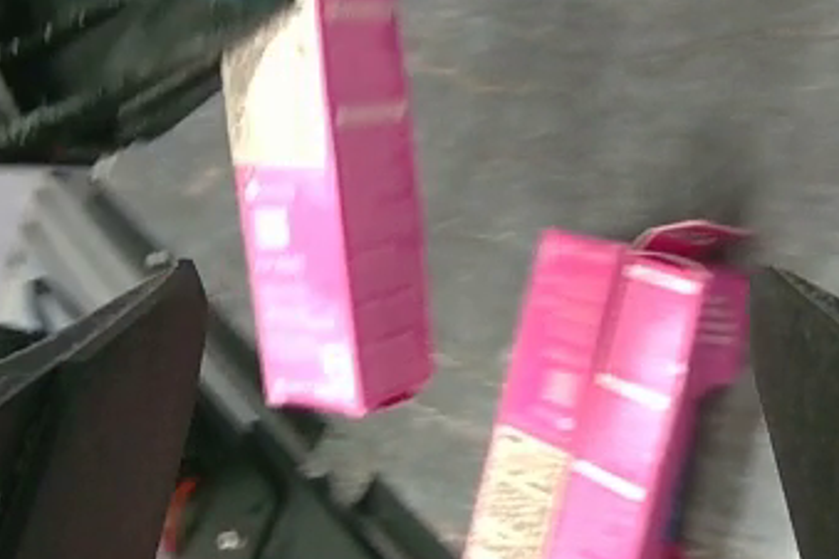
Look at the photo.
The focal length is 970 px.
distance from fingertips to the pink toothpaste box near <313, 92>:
0.13 m
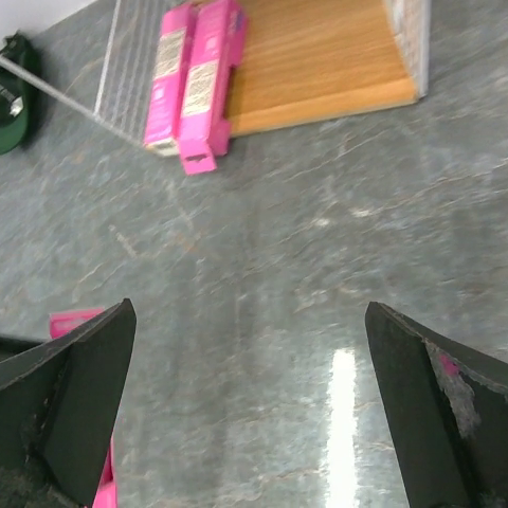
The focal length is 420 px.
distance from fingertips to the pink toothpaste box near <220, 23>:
0.35 m
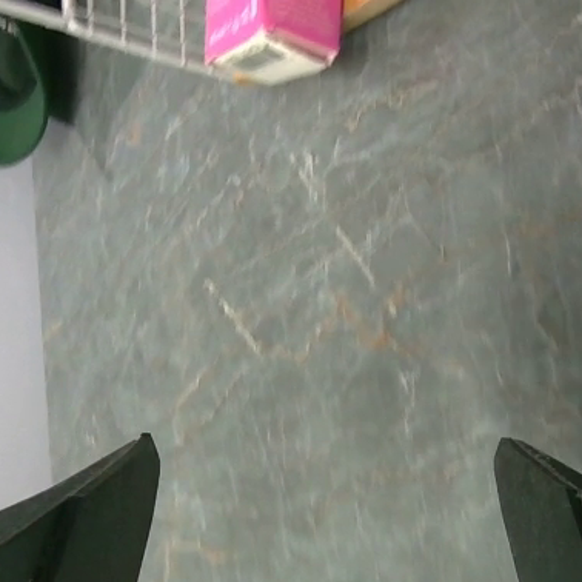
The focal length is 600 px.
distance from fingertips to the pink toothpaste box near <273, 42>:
0.13 m
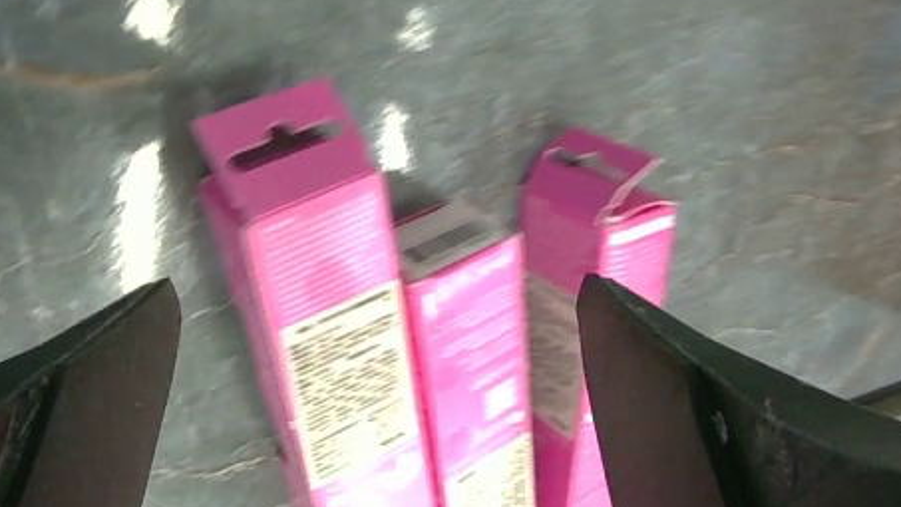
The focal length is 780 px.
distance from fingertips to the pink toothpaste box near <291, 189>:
0.04 m
